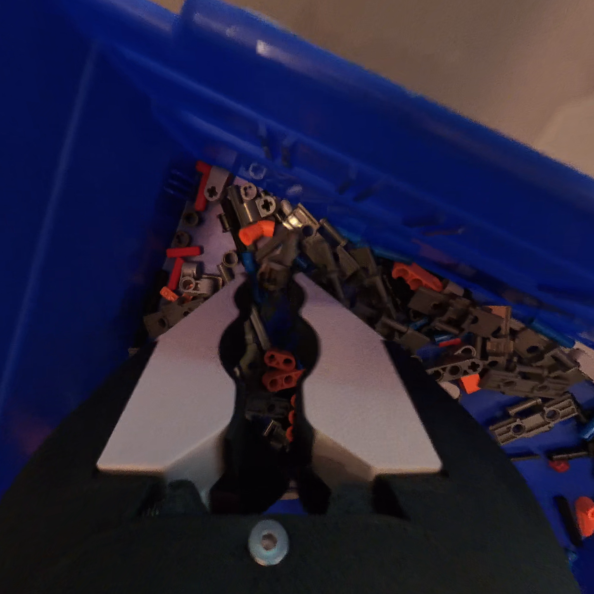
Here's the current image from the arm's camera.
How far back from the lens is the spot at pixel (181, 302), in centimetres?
14.9
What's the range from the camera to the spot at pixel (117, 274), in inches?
4.8
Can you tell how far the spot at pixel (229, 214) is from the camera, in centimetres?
15.0
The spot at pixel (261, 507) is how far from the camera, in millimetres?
171
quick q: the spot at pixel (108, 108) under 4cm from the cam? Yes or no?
no
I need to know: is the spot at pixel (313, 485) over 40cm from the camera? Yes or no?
no
